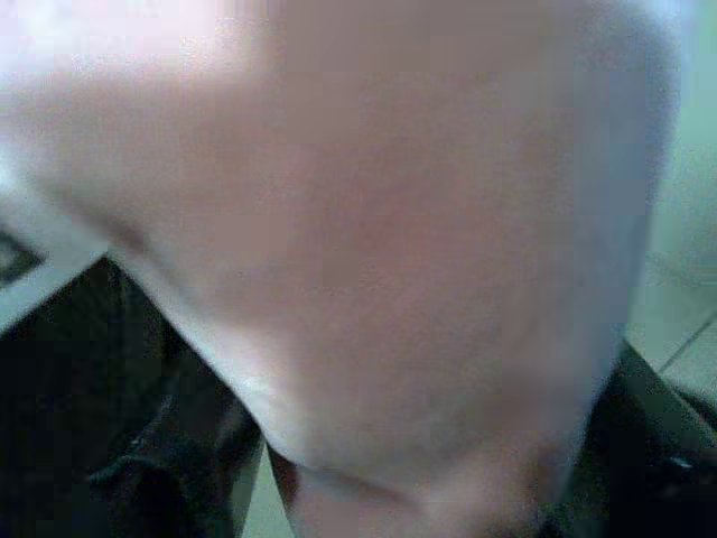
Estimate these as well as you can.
Operator: distance camera the point at <285, 396>
Robot: about 6.1 cm
Operator: I need to know: is the point at <298, 520> over 4 cm from the camera? (Y/N)
Robot: Y
Operator: Based on this photo, what's the distance between the point at <298, 520> and the point at <275, 383>?
Robot: about 2.3 cm
Operator: Less than 3 cm between the lens and the point at <275, 383>? (Y/N)
Robot: N
Operator: what depth is the point at <352, 483> at
Robot: about 6.2 cm
